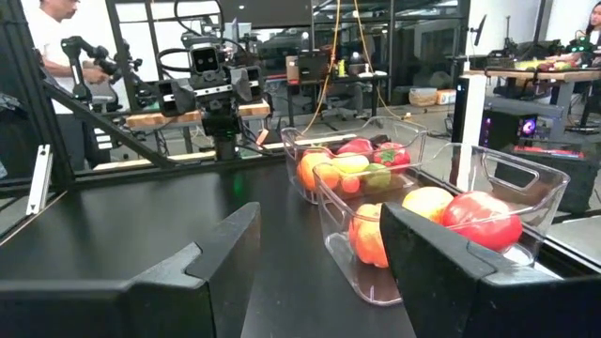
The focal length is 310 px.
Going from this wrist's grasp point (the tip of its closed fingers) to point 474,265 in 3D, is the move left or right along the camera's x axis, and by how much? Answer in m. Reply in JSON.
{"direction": "right", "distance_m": 0.026}

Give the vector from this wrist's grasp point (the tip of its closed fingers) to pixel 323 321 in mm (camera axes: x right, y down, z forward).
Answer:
(14, 129, 187)

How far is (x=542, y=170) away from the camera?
353mm

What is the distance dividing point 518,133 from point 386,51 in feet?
8.336

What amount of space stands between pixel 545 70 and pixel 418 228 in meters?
2.956

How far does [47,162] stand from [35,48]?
244mm

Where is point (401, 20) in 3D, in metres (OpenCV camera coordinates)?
(1.491, -2.157, 4.410)

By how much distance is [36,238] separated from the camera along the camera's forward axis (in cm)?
48.2

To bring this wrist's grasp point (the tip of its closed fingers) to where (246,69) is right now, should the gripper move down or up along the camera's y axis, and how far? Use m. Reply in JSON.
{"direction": "up", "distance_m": 0.200}

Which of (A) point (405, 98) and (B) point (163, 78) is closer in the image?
(B) point (163, 78)

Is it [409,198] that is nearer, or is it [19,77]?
[409,198]

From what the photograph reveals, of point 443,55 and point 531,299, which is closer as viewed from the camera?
point 531,299

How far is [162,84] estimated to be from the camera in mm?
530

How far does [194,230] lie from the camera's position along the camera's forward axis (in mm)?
474

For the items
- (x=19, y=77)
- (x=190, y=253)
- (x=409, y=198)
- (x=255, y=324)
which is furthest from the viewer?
(x=19, y=77)

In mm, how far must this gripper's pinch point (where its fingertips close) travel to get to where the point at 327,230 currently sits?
320

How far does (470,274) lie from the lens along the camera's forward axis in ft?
0.199

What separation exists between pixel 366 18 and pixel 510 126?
2629 millimetres

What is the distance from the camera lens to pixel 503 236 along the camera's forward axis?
1.055ft

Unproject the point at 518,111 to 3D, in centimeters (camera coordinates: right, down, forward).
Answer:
(163.7, -42.9, 225.3)

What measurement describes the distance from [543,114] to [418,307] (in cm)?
278.9

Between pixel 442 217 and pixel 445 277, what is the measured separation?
13.35 inches

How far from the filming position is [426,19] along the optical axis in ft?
14.534

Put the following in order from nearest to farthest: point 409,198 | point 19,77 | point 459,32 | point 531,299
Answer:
point 531,299 → point 409,198 → point 19,77 → point 459,32

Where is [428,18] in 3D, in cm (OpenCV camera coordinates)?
(189.6, -219.6, 442.8)

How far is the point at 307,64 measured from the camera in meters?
3.289

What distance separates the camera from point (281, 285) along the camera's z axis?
0.345 metres
